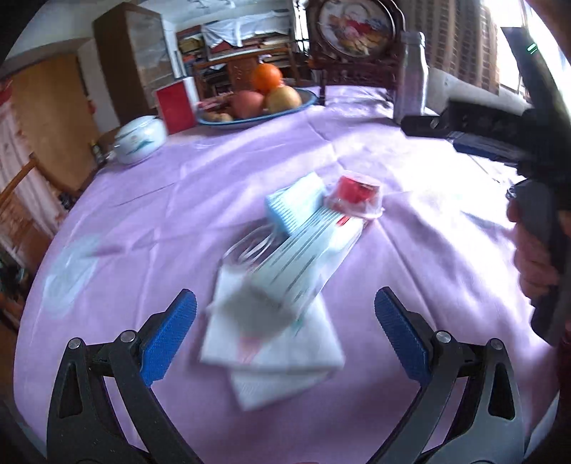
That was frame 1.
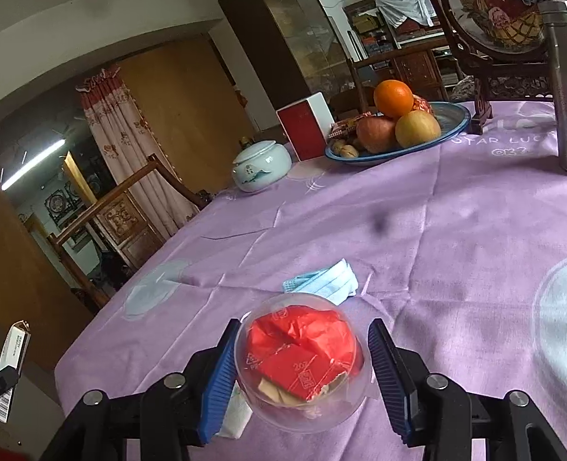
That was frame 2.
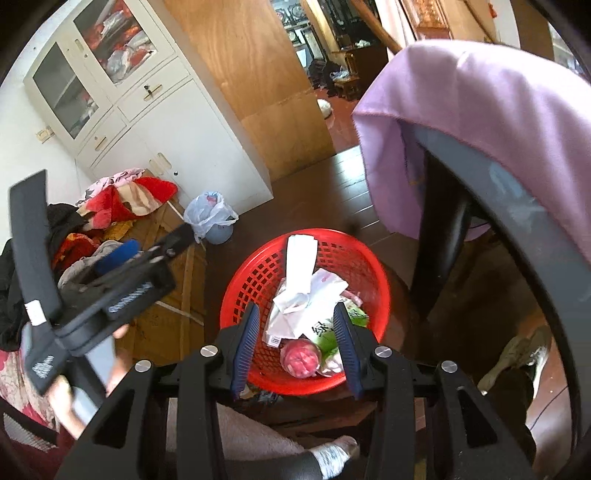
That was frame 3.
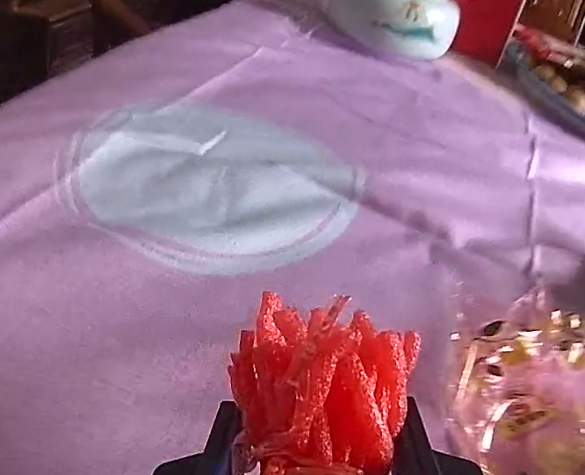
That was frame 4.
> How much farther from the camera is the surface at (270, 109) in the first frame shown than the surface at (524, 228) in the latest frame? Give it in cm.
12 cm
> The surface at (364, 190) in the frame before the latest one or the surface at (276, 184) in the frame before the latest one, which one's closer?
the surface at (364, 190) in the frame before the latest one
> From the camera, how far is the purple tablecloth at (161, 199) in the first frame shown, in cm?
27 cm
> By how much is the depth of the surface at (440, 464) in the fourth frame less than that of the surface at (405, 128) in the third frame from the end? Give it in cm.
35 cm
